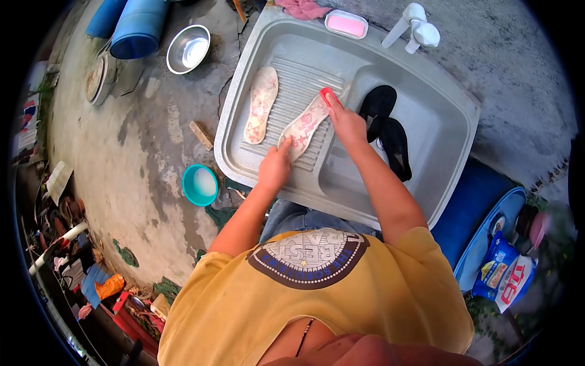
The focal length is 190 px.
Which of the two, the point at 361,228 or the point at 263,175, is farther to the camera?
the point at 361,228

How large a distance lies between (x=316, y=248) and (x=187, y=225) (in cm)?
165.4

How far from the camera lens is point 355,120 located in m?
0.442

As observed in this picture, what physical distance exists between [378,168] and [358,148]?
0.069 metres

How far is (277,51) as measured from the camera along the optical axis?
46.4cm

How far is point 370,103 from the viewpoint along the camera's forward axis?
590 mm

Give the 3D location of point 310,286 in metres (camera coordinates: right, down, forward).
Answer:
(0.020, 0.147, 0.228)

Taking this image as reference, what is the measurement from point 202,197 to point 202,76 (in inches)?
39.67

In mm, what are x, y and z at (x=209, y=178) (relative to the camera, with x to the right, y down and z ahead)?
(-689, -5, 1398)

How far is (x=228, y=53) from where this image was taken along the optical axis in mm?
1230

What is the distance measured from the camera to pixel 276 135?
52.4cm

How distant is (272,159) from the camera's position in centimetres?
46.0

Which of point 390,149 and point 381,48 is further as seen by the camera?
point 390,149

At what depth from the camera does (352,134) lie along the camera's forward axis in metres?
0.440

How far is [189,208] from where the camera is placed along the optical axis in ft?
4.825

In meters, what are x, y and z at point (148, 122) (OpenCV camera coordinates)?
(-1.346, -0.520, 1.267)

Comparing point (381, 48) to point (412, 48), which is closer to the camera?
point (412, 48)

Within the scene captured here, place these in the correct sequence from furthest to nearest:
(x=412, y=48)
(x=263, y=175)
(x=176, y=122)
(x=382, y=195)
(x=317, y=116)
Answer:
(x=176, y=122), (x=317, y=116), (x=263, y=175), (x=382, y=195), (x=412, y=48)

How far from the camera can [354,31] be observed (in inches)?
13.91

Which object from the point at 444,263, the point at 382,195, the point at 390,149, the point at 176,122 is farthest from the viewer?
the point at 176,122

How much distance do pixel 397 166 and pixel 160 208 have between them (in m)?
1.951

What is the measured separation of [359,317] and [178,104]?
1.718 m

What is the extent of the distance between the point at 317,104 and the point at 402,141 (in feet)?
1.237
